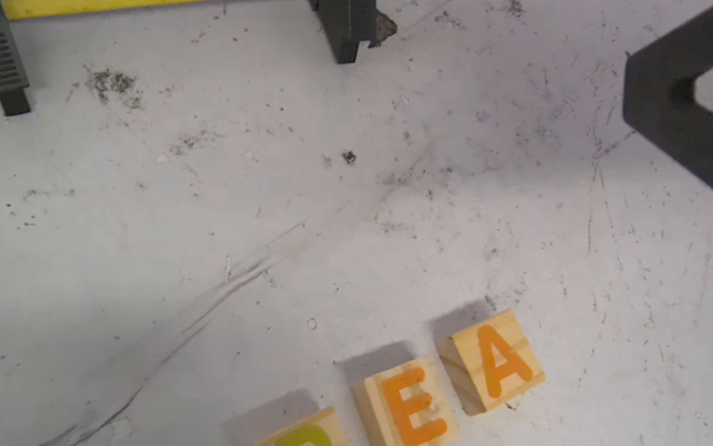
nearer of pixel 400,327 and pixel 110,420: pixel 110,420
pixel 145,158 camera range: 20.6 centimetres
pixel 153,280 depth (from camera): 18.8 centimetres
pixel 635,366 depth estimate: 24.0 centimetres
